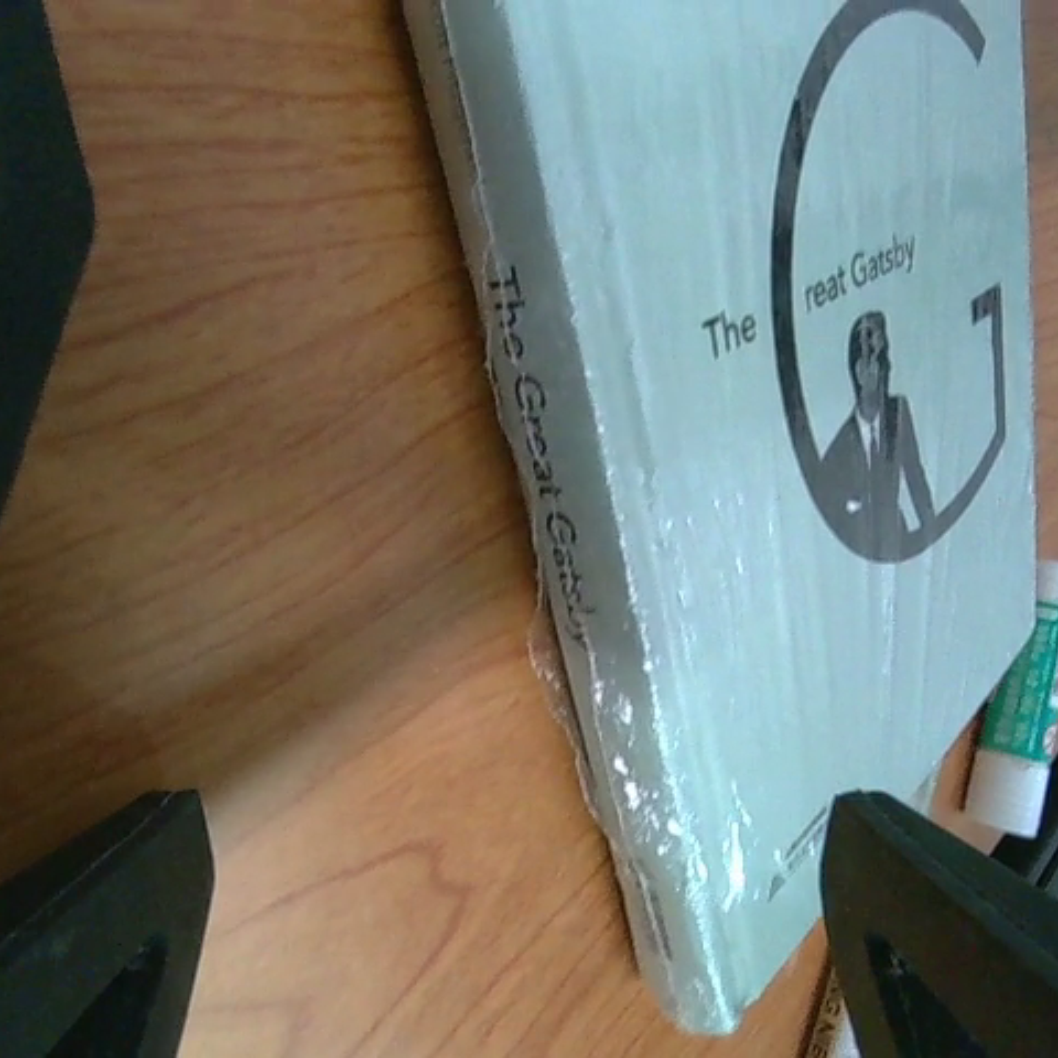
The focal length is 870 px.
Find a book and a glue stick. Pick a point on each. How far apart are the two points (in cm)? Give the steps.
Book: pixel (741, 214), depth: about 12.5 cm
Glue stick: pixel (1006, 799), depth: about 24.1 cm
Offset in the image plane: about 16.1 cm
Depth offset = 24.1 - 12.5 = 11.6 cm
Distance = sqrt(offset in the image plane^2 + depth offset^2) = sqrt(16.1^2 + 11.6^2) = 19.8 cm
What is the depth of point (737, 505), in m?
0.13
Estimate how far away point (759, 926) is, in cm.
15.0
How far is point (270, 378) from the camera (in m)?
0.10
